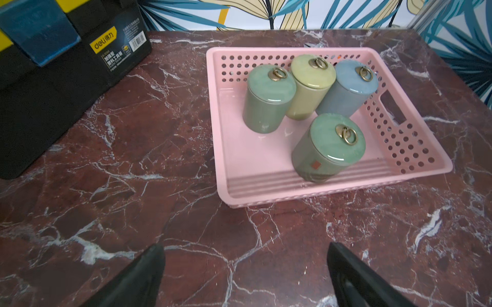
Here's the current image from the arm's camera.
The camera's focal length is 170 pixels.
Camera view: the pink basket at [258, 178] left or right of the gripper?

right

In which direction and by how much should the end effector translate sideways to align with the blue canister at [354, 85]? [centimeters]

right by 18.3 centimeters

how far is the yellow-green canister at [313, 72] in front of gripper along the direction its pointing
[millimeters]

roughly 247 millimeters

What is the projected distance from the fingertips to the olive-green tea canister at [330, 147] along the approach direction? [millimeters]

roughly 145 millimeters

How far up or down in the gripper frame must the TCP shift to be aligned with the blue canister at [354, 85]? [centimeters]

up by 5.2 centimeters

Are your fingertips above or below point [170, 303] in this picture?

above

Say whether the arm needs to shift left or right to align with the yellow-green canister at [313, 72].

right

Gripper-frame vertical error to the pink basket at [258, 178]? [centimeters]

down by 8.2 centimeters

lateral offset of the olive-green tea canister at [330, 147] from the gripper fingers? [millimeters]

right by 113 millimeters

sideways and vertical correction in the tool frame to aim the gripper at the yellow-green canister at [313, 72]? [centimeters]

right by 11.2 centimeters and up by 7.1 centimeters

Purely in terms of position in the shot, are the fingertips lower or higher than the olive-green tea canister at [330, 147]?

lower

